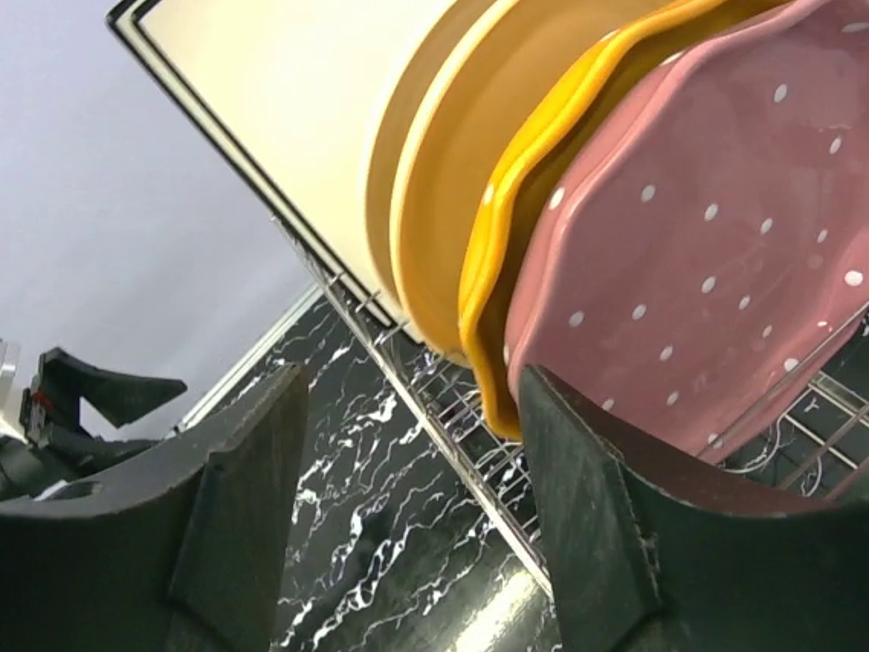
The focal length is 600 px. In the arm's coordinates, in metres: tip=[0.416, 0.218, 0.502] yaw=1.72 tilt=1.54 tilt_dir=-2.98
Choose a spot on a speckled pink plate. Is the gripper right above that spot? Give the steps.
Speckled pink plate: at (704, 231)
Spot straight below the gripper: (649, 645)
Gap right in the picture: about 0.085 m
Gap up in the picture: about 0.066 m
Picture right, in the arm's axes = (cos(yaw), sin(yaw)) = (cos(1.72), sin(1.72)) = (-0.149, 0.989)
Picture up, in the arm's axes = (-sin(yaw), cos(yaw)) = (-0.989, -0.149)
Move = gap right * picture right + gap up * picture up = 0.085 * (-0.149, 0.989) + 0.066 * (-0.989, -0.149) = (-0.078, 0.074) m
New position = tip + move = (0.416, 0.218) + (-0.078, 0.074) = (0.338, 0.292) m
Distance to move = sqrt((-0.078)^2 + 0.074^2) = 0.108 m
Lined up (within 0.02 m)? 0.108 >= 0.02, so no
